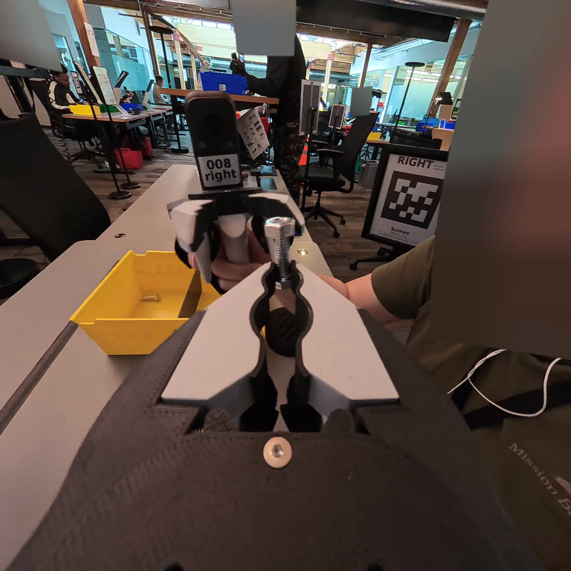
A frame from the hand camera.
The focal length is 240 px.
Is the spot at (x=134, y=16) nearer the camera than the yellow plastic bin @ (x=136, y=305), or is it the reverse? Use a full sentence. Of the two, the spot at (x=134, y=16) and the yellow plastic bin @ (x=136, y=305), the one nearest the camera is the yellow plastic bin @ (x=136, y=305).
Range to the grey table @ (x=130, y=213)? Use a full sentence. The camera sees the grey table @ (x=130, y=213) at a depth of 39.2 inches.
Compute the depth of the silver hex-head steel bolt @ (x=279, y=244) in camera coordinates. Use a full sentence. The camera sees the silver hex-head steel bolt @ (x=279, y=244) at a depth of 5.1 inches.
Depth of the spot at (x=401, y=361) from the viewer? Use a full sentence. Along the camera's viewing axis, the spot at (x=401, y=361) is 2.9 inches out.
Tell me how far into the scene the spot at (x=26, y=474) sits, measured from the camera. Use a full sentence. From the viewpoint of this photo, the spot at (x=26, y=474) is 11.5 inches away.
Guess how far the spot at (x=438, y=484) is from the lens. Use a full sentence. The estimated depth of the spot at (x=438, y=484) from the camera is 1.8 inches.
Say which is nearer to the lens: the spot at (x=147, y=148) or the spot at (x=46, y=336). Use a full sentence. In the comparison between the spot at (x=147, y=148) and the spot at (x=46, y=336), the closer to the camera is the spot at (x=46, y=336).
